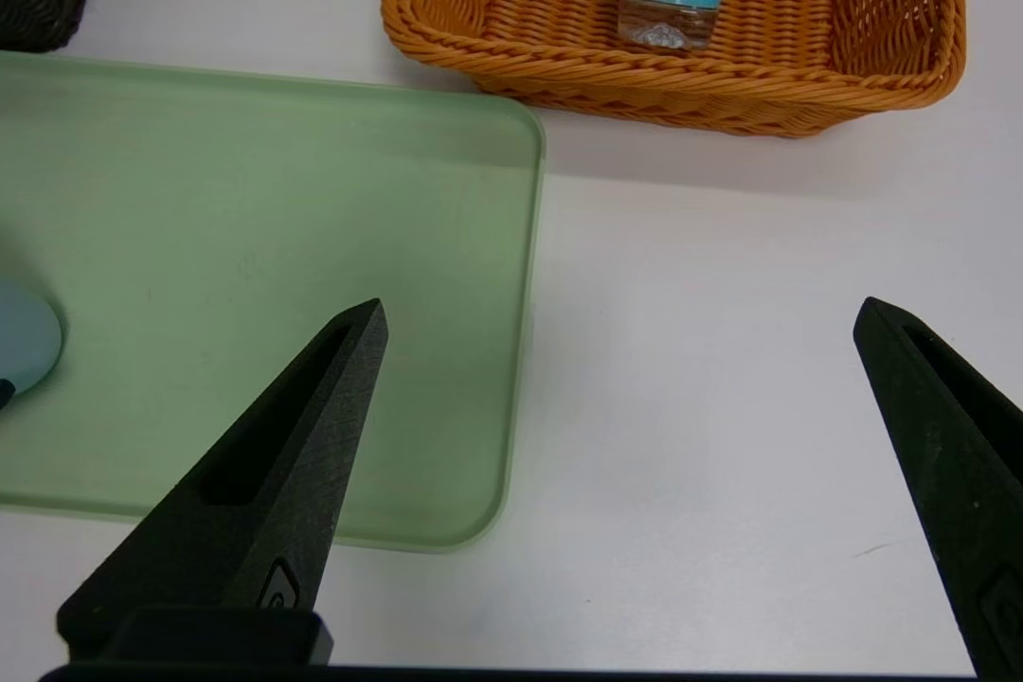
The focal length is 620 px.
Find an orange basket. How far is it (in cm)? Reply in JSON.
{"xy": [673, 86], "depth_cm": 30.2}
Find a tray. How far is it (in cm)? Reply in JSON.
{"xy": [238, 188], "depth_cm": 37.1}
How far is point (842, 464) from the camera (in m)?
0.34
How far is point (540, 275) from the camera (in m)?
0.36
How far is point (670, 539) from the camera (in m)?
0.33
